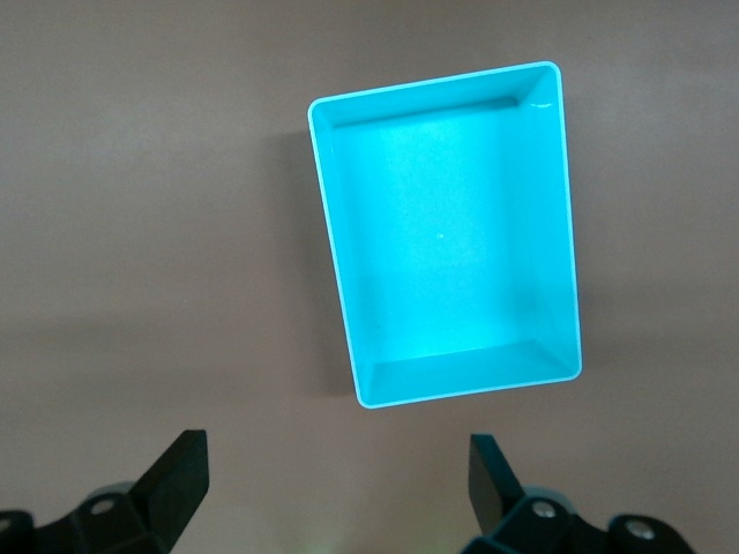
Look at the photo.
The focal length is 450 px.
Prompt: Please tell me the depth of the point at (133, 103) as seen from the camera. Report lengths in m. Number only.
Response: 0.516

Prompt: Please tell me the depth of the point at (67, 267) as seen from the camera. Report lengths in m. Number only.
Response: 0.552

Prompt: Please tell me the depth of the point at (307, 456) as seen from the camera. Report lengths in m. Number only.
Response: 0.598

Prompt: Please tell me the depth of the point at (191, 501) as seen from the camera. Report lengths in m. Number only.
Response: 0.136

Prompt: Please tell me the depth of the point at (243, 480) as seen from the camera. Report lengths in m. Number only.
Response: 0.605

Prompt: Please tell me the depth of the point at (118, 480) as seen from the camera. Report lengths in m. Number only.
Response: 0.605

